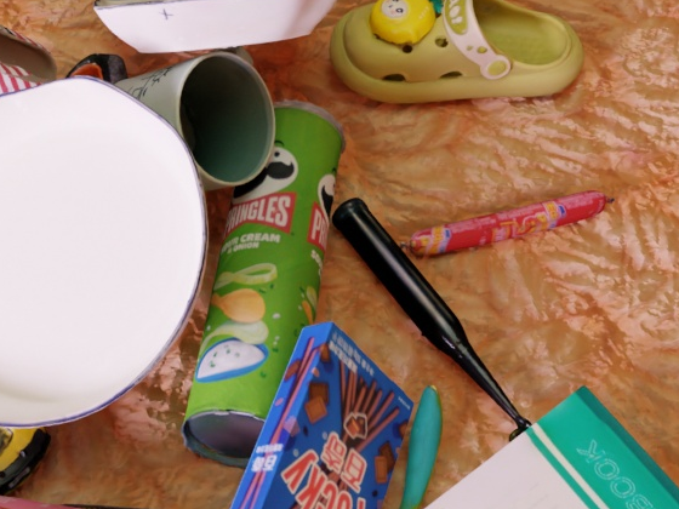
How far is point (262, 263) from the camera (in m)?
0.67
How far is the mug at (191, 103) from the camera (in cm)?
72.3
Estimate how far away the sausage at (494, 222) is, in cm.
75.8
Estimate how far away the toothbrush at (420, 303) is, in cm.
71.0
